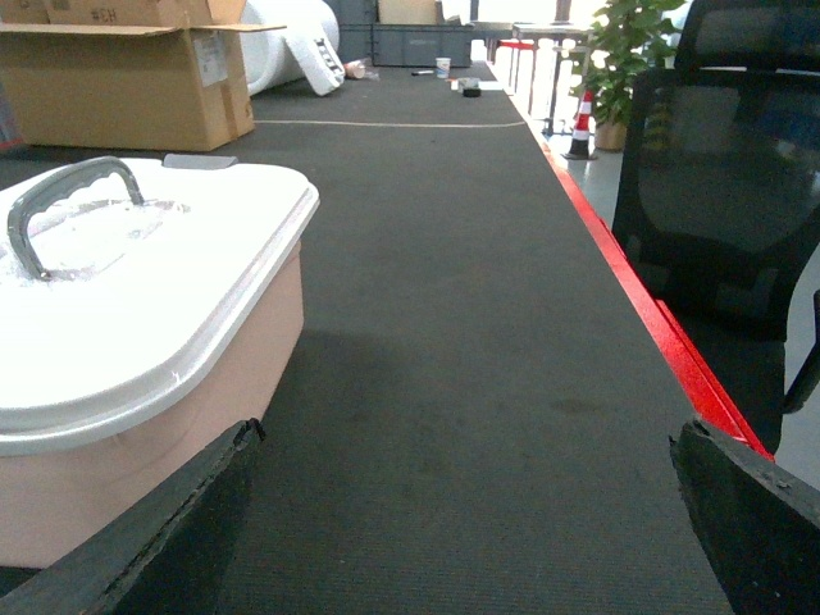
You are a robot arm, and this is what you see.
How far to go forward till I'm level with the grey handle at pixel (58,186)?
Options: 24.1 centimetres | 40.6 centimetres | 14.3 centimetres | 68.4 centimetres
24.1 centimetres
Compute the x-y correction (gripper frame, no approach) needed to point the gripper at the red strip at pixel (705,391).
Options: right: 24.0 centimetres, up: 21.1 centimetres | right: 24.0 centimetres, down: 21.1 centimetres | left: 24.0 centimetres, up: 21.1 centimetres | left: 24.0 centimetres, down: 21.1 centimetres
right: 24.0 centimetres, down: 21.1 centimetres
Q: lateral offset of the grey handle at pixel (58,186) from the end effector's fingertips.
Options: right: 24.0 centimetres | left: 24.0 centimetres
left: 24.0 centimetres
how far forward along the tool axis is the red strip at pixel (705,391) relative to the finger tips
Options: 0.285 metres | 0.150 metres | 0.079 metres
0.285 metres
